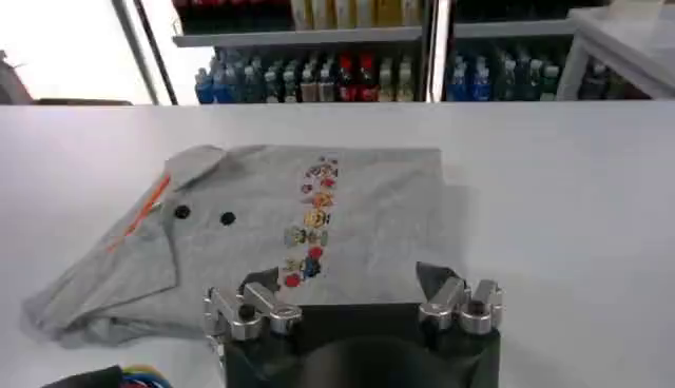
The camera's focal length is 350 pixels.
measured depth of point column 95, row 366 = 23.5 cm
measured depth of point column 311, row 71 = 130.9 cm
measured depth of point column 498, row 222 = 31.4 cm
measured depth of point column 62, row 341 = 25.1 cm
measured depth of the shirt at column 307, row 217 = 33.6 cm
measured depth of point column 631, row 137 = 41.0 cm
